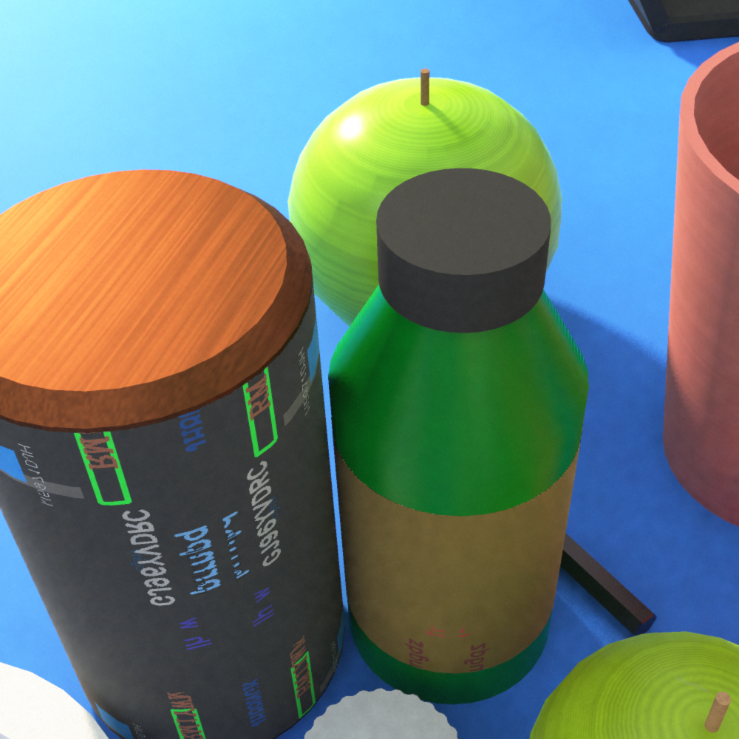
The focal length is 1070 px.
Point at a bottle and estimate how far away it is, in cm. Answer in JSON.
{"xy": [456, 439], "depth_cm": 19.1}
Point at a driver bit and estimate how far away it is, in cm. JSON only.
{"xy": [606, 588], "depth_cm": 26.7}
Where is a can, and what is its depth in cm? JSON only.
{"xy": [171, 451], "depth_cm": 16.8}
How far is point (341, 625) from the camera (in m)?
0.26
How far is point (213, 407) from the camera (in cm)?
16.7
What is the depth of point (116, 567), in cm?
18.8
